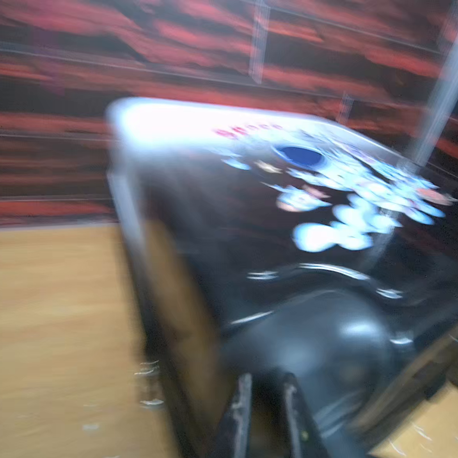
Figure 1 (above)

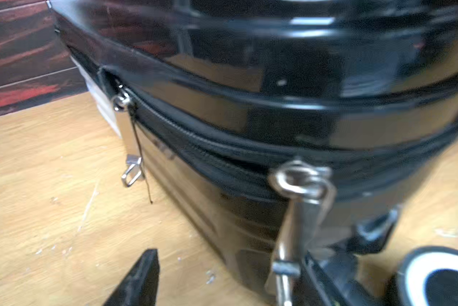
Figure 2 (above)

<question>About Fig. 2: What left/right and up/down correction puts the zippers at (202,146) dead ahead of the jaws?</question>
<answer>Needs 5 mm left and 39 mm up to point at the zippers at (202,146).</answer>
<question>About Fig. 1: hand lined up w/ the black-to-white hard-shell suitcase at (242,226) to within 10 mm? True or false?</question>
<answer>false</answer>
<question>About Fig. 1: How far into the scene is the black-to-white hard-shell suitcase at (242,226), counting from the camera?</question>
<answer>Approximately 149 mm.</answer>
